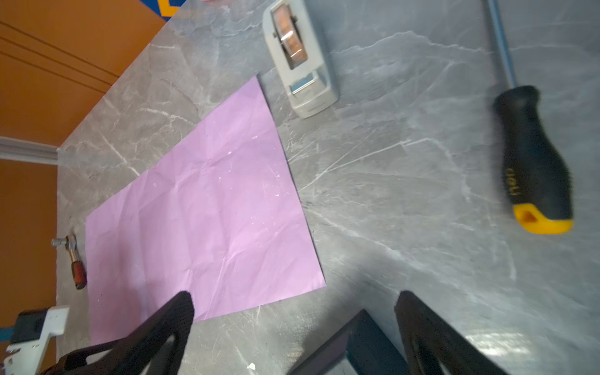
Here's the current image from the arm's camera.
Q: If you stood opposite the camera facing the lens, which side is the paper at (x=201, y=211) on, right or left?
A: right
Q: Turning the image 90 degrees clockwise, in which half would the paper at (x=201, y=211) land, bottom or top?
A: top
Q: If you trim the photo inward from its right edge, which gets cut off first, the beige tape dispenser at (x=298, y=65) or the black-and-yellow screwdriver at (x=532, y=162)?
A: the black-and-yellow screwdriver
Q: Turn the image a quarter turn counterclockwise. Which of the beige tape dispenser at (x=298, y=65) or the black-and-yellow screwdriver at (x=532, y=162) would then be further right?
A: the black-and-yellow screwdriver
